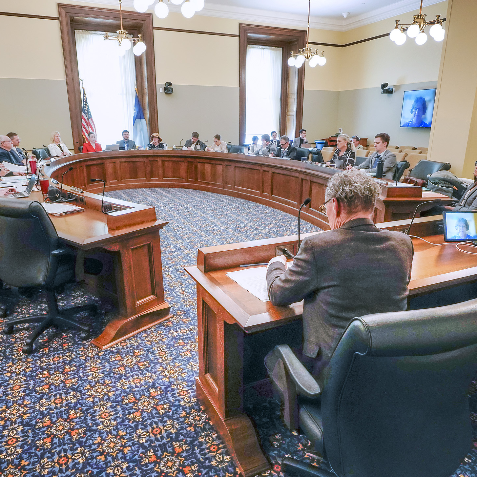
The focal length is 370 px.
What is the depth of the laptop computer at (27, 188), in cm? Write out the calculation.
Endpoints: (36, 175), (16, 197)
True size ≈ 28.8 cm
Size in the image = sqrt((36 - 16)^2 + (197 - 175)^2) = 30 px
Distance from the camera = focal length * true size / size in the image = 370 * 28.8 / 30 = 355.2 cm
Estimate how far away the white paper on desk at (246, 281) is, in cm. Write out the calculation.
Endpoints: (226, 274), (266, 274)
True size ≈ 17.5 cm
Size in the image = 266 - 226 = 40 px
Distance from the camera = focal length * true size / size in the image = 370 * 17.5 / 40 = 161.9 cm
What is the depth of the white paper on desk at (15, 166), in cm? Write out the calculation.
Endpoints: (2, 164), (25, 169)
True size ≈ 28.8 cm
Size in the image = sqrt((25 - 2)^2 + (169 - 164)^2) = 24 px
Distance from the camera = focal length * true size / size in the image = 370 * 28.8 / 24 = 444.0 cm
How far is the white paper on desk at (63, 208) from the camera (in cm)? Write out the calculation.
Endpoints: (44, 209), (84, 209)
True size ≈ 31.0 cm
Size in the image = 84 - 44 = 40 px
Distance from the camera = focal length * true size / size in the image = 370 * 31.0 / 40 = 286.8 cm
